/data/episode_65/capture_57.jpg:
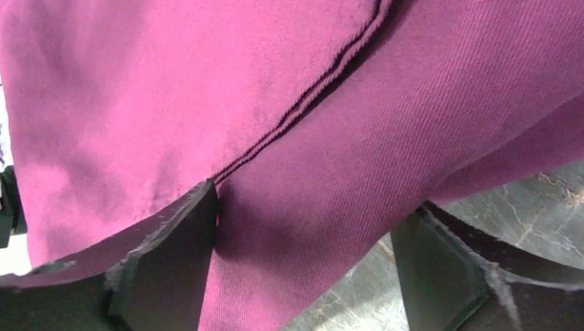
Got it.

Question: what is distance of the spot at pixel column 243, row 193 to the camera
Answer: ~13.4 cm

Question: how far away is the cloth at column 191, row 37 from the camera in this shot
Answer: ~17.2 cm

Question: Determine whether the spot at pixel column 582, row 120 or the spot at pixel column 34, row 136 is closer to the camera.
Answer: the spot at pixel column 582, row 120

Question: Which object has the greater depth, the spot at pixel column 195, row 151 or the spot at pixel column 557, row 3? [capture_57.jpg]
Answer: the spot at pixel column 195, row 151

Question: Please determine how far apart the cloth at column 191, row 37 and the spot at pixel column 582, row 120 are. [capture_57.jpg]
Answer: ~14.3 cm

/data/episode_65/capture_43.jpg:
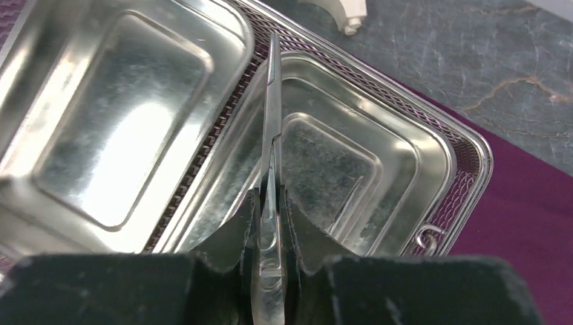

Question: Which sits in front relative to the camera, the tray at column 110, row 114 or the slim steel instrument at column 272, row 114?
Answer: the slim steel instrument

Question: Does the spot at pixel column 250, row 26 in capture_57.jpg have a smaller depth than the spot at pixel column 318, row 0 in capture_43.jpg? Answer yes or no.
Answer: yes

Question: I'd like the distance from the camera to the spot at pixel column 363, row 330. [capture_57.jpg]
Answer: ~19.0 cm

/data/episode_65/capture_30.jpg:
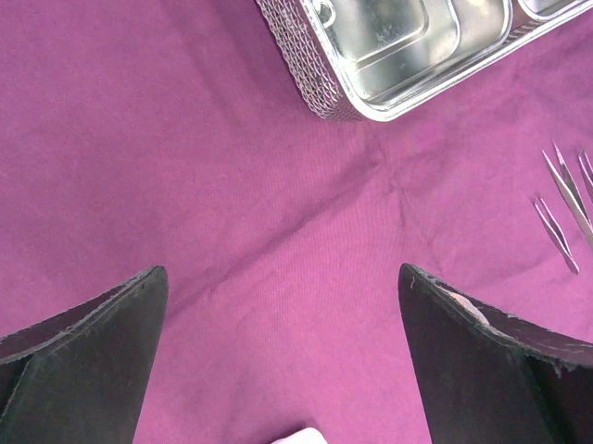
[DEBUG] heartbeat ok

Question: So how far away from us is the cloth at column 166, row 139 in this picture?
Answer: ~25.9 cm

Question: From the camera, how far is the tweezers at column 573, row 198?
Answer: ~40.7 cm

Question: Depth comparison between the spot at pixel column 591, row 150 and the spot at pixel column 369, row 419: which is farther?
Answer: the spot at pixel column 591, row 150

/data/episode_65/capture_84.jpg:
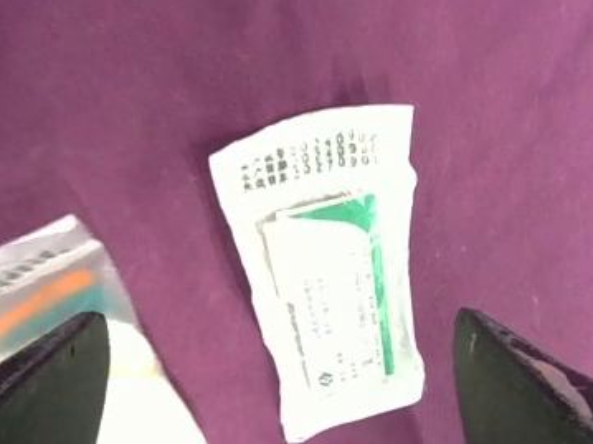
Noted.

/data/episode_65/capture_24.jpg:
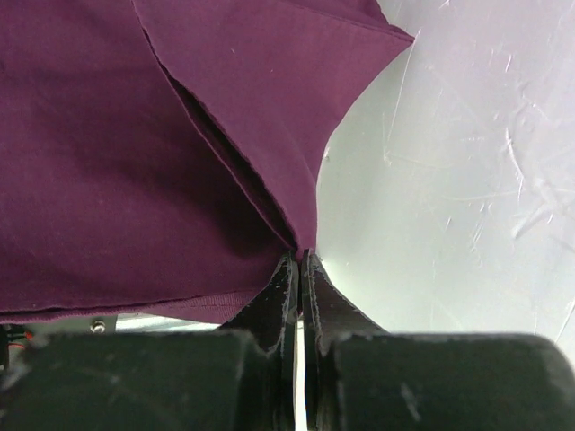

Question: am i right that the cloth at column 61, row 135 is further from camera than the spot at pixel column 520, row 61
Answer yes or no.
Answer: no

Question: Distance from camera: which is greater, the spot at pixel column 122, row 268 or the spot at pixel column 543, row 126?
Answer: the spot at pixel column 543, row 126

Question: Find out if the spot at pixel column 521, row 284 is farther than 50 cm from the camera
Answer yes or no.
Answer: no

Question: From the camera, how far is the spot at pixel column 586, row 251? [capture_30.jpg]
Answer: ~41.9 cm

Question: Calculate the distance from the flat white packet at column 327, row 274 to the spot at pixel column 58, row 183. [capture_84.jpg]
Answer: ~8.7 cm

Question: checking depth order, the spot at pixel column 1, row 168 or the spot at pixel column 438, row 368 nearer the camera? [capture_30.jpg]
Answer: the spot at pixel column 438, row 368

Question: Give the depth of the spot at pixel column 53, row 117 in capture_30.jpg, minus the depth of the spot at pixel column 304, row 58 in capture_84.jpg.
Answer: 3.9 cm

